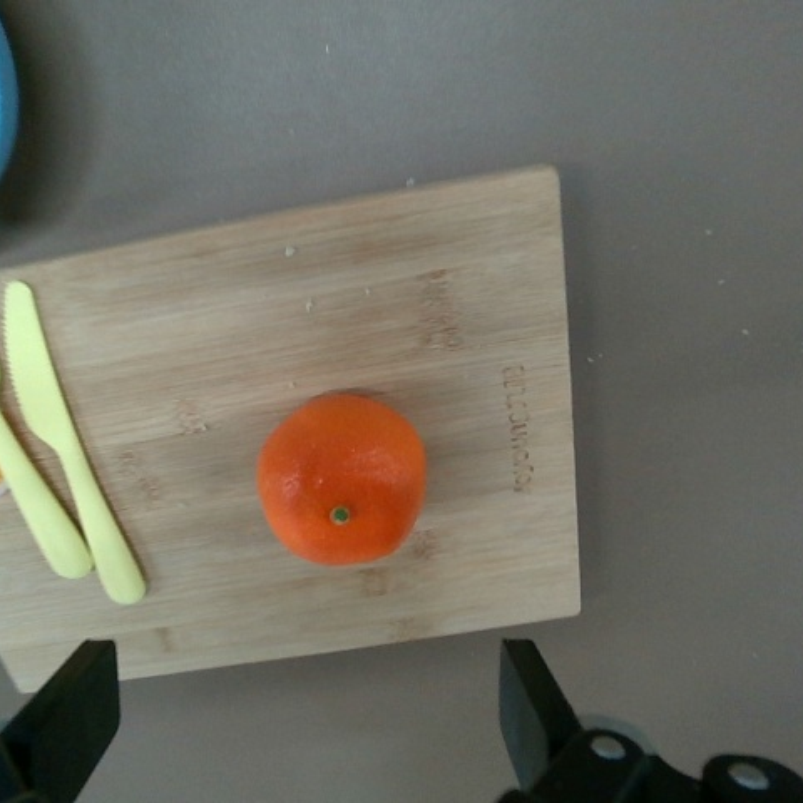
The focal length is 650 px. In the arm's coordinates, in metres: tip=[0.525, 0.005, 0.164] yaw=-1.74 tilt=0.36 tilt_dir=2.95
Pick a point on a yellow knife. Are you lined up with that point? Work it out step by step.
Yellow knife: at (35, 383)
Spot straight below the gripper: (327, 448)
Offset right in the picture ≈ -0.134 m
Offset up in the picture ≈ 0.013 m
Picture right, in the arm's axes = (cos(yaw), sin(yaw)) = (cos(-1.74), sin(-1.74)) = (-0.168, -0.986)
Picture up, in the arm's axes = (-sin(yaw), cos(yaw)) = (0.986, -0.168)
Move = offset right × picture right + offset up × picture up = -0.134 × (-0.168, -0.986) + 0.013 × (0.986, -0.168) = (0.035, 0.130) m
New position = tip + move = (0.525, 0.005) + (0.035, 0.130) = (0.560, 0.135) m
Distance to move = √(0.035² + 0.130²) = 0.135 m
Lined up (within 0.02 m)? 0.135 ≥ 0.02, so no
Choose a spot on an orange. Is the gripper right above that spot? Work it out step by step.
Orange: at (340, 469)
Spot straight below the gripper: (327, 448)
Offset right in the picture ≈ 0.005 m
Offset up in the picture ≈ -0.007 m
Picture right, in the arm's axes = (cos(yaw), sin(yaw)) = (cos(-1.74), sin(-1.74)) = (-0.168, -0.986)
Picture up, in the arm's axes = (-sin(yaw), cos(yaw)) = (0.986, -0.168)
Move = offset right × picture right + offset up × picture up = 0.005 × (-0.168, -0.986) + (-0.007) × (0.986, -0.168) = (-0.008, -0.004) m
New position = tip + move = (0.525, 0.005) + (-0.008, -0.004) = (0.517, 0.001) m
Distance to move = √((-0.008)² + (-0.004)²) = 0.009 m
Lined up (within 0.02 m)? 0.009 < 0.02, so yes
